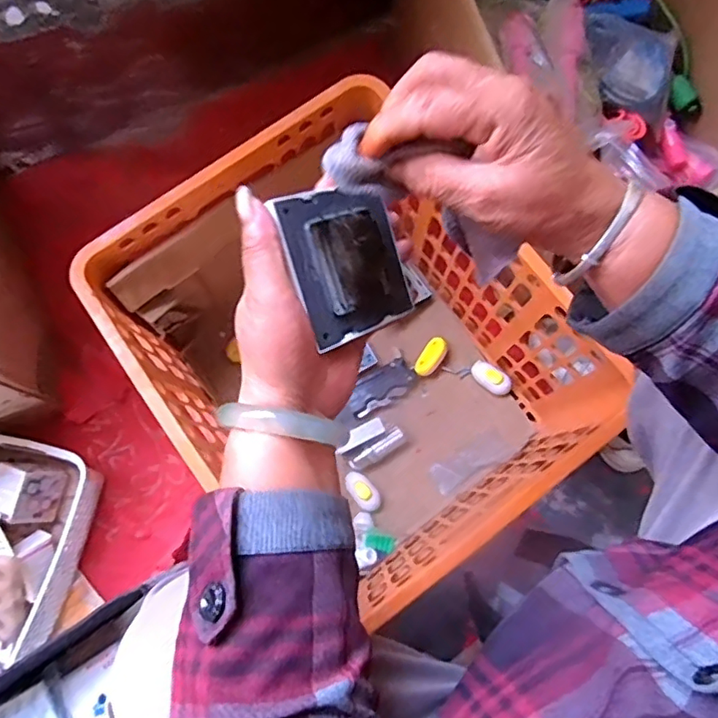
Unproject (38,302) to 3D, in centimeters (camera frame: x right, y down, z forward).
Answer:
(-45.2, -8.0, 79.6)

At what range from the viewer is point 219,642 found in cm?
26.9

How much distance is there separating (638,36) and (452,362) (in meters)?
0.487

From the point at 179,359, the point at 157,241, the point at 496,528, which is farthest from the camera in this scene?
the point at 179,359

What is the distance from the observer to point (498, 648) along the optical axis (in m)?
0.312

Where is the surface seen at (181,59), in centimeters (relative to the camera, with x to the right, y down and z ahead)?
(-27.5, -46.3, 87.4)

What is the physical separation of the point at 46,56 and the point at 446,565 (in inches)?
32.50

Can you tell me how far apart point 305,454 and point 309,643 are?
0.092 m

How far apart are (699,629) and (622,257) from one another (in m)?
0.170

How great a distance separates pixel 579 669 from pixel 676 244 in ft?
0.672

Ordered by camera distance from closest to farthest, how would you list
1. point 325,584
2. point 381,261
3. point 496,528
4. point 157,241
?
point 325,584, point 381,261, point 496,528, point 157,241

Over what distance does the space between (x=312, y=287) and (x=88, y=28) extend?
67.5cm

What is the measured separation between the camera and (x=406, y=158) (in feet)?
0.929

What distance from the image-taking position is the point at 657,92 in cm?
75.0

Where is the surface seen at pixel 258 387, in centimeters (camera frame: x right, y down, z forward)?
(-5.4, 1.5, 30.2)

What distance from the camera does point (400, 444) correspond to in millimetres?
803

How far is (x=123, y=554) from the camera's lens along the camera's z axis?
0.784m

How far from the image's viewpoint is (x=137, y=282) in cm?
62.6

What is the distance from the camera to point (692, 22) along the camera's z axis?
728 mm

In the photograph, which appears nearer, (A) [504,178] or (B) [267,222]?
(A) [504,178]

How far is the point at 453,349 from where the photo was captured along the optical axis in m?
0.826

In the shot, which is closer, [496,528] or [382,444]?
[496,528]

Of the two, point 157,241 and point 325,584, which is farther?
point 157,241
